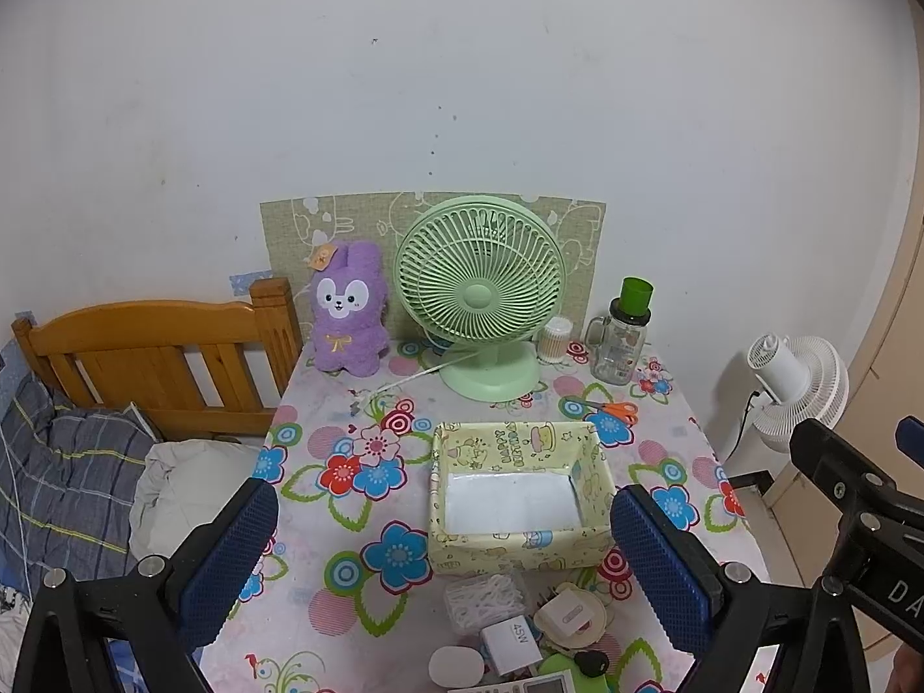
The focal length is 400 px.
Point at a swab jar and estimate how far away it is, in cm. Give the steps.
Position in the image: (555, 342)
Endpoints: (545, 362), (560, 316)
Size in the image = sqrt((560 - 545)^2 + (362 - 316)^2) = 48 px
Real size ≈ 8.9 cm
Distance = focal length * real size / size in the image = 400 * 8.9 / 48 = 74.2 cm
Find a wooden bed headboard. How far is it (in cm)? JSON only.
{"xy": [158, 355], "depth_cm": 74.4}
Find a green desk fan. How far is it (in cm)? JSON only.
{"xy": [480, 296], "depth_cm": 47.6}
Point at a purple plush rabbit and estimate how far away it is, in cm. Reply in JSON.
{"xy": [350, 309], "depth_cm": 63.0}
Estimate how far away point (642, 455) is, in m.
0.54
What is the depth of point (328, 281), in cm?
63.1
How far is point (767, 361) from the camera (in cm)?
63.7
